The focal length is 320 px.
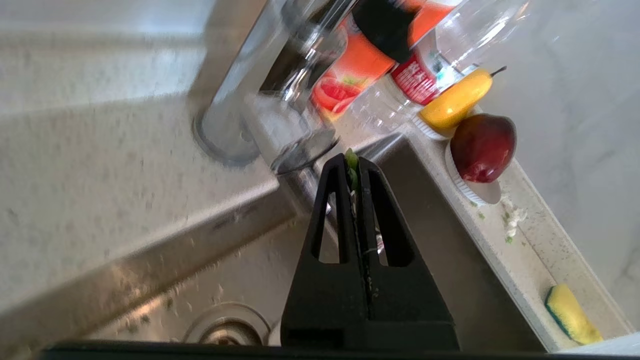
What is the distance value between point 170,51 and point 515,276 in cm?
44.2

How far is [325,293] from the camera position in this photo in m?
0.07

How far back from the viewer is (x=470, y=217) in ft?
1.33

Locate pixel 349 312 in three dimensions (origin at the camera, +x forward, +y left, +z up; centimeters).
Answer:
(6.9, -0.6, -2.8)

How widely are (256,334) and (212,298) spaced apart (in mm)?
67

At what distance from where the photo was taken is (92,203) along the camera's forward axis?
17.6cm

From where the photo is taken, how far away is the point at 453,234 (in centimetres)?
42.7

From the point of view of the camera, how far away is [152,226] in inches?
7.48

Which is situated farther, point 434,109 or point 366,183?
point 434,109

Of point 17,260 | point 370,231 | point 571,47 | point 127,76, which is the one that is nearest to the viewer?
point 370,231

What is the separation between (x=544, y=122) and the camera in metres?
0.42

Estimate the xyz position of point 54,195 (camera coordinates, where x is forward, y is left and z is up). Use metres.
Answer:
(0.167, 0.139, -0.008)

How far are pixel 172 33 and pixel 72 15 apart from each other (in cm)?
5.2

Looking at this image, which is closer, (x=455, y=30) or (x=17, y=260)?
(x=17, y=260)

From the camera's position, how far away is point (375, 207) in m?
0.11

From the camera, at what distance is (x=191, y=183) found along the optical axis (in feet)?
0.70

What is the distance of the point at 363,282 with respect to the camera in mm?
79

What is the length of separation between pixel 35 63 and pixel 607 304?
2.091 feet

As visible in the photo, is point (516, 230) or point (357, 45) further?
point (516, 230)

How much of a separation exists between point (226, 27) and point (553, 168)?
443 mm

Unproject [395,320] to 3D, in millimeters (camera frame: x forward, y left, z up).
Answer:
(68, -16, -30)

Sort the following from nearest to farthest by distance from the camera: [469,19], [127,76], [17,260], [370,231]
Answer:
[370,231] < [17,260] < [127,76] < [469,19]
